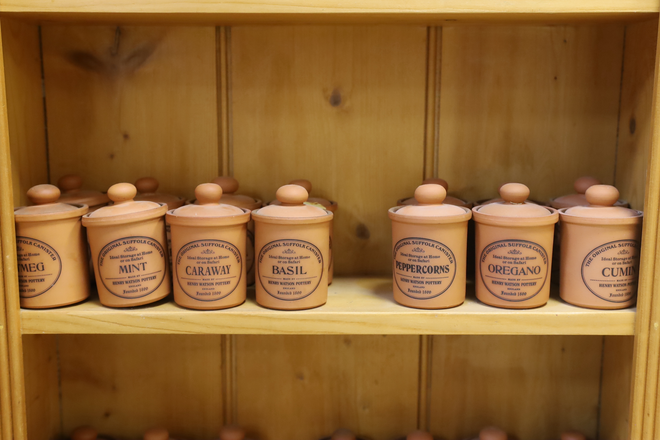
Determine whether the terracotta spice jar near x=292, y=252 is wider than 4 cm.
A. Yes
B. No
A. Yes

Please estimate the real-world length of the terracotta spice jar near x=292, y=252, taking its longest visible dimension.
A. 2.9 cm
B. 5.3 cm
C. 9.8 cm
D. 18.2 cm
C. 9.8 cm

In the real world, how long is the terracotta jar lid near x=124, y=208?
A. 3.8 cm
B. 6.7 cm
B. 6.7 cm

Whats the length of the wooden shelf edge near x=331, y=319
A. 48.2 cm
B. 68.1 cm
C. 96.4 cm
A. 48.2 cm

